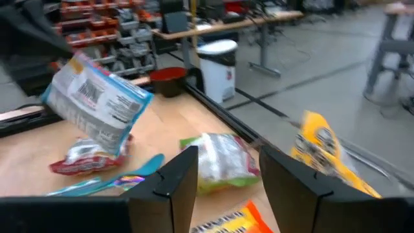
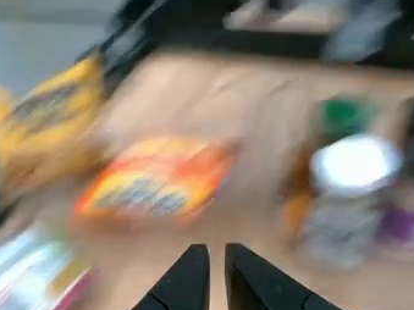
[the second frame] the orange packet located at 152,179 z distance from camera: 0.362 m
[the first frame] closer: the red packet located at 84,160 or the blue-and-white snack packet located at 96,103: the blue-and-white snack packet
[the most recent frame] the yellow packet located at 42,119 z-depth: 0.388 m
